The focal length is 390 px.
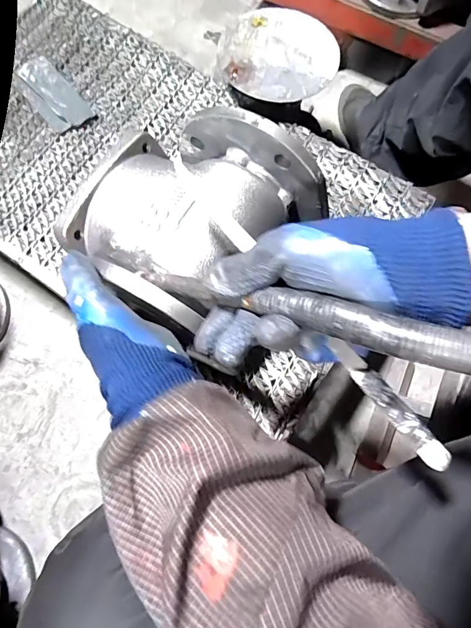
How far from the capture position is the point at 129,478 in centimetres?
21.4

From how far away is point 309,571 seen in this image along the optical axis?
6.88 inches

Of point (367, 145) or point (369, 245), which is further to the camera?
point (367, 145)

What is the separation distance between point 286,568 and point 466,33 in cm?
59.4

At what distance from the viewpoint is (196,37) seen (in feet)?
2.809

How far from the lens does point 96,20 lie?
0.603m

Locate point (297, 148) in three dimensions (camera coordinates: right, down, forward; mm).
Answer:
(55, -146, 347)

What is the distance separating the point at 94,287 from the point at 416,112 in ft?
1.526

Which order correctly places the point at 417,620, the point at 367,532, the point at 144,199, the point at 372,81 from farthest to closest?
the point at 372,81, the point at 144,199, the point at 367,532, the point at 417,620

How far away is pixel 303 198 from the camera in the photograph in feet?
1.297

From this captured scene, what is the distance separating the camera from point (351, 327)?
20.1 centimetres

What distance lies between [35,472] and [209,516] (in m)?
0.538

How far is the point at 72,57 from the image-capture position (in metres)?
0.590

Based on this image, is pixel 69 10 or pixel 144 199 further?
pixel 69 10

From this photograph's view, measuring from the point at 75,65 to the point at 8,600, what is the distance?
0.778 metres

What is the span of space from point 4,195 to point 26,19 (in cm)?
30.0

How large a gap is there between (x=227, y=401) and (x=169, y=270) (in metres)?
0.143

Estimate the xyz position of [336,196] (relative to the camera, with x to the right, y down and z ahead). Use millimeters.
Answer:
(137, -159, 535)

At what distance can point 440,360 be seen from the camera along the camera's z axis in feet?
0.609

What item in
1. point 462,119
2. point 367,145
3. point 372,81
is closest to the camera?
point 462,119

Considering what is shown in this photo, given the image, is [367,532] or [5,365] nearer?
[367,532]

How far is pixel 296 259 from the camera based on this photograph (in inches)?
8.62

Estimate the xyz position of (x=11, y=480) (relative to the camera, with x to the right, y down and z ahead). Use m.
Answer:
(-0.351, 0.261, 0.618)
